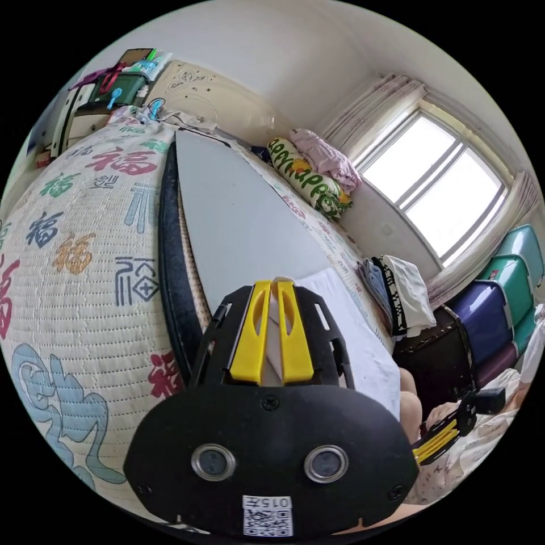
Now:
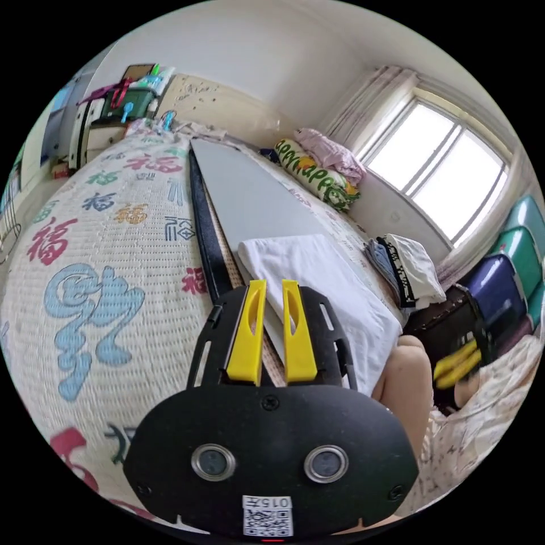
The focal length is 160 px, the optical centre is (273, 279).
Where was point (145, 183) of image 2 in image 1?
[101, 194]
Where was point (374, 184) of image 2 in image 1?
[368, 194]
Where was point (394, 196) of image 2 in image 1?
[388, 209]
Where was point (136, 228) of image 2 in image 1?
[77, 283]
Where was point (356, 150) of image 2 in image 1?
[353, 156]
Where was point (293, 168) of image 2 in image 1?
[285, 170]
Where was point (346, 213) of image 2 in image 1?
[337, 221]
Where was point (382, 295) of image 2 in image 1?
[375, 324]
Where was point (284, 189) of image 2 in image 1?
[277, 196]
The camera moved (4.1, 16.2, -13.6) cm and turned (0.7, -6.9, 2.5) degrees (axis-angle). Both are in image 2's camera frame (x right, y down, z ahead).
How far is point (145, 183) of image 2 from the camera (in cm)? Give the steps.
Same point in image 1: (101, 194)
Lens distortion: too large to triangulate
Estimated depth ≈ 44.3 cm
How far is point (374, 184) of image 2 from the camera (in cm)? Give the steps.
Same point in image 1: (368, 194)
Lens distortion: too large to triangulate
Estimated depth ≈ 205.3 cm
